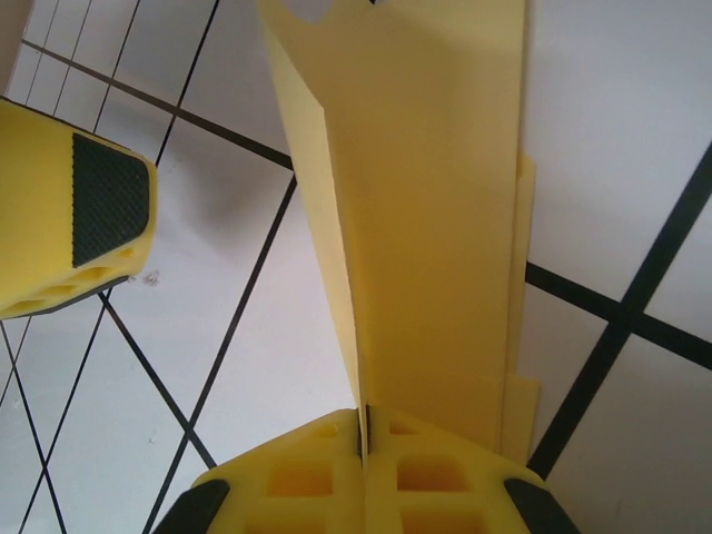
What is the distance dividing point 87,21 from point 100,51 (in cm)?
5.7

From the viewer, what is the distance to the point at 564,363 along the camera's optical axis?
83mm

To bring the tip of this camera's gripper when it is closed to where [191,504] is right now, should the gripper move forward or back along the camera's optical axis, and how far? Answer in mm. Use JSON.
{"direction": "back", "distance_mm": 34}

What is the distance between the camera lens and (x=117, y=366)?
199mm

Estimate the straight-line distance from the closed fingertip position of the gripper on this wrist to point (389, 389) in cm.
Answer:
1.4

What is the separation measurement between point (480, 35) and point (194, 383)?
142 mm

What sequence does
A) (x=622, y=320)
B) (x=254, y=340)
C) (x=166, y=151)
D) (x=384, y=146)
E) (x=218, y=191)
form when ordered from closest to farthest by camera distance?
1. (x=622, y=320)
2. (x=384, y=146)
3. (x=254, y=340)
4. (x=218, y=191)
5. (x=166, y=151)

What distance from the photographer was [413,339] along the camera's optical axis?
10.2 centimetres

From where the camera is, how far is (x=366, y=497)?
0.196ft

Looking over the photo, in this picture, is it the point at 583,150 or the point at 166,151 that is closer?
the point at 583,150

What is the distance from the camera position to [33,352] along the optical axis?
10.90 inches

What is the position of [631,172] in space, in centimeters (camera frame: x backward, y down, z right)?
(-8.1, -1.8, 5.1)

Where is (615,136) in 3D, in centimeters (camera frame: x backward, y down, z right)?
(-8.3, -2.6, 5.0)

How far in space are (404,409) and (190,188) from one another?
132 mm

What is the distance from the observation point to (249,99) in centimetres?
16.5

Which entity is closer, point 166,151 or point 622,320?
point 622,320

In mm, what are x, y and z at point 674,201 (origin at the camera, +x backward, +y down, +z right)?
(-76, -12, 55)

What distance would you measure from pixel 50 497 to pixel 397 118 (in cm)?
25.3

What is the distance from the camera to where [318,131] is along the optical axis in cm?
13.1

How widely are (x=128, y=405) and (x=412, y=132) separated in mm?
164

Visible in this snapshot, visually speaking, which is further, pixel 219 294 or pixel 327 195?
pixel 219 294

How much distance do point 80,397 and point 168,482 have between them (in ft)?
0.31

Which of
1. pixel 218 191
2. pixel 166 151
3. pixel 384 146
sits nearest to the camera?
pixel 384 146

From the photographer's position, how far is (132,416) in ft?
0.60

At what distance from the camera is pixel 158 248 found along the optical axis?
19.2 centimetres

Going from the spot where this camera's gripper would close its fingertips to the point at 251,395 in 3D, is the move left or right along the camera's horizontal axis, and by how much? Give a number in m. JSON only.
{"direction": "left", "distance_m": 0.035}

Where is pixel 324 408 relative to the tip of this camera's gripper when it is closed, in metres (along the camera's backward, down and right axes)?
(-0.025, 0.003, -0.011)
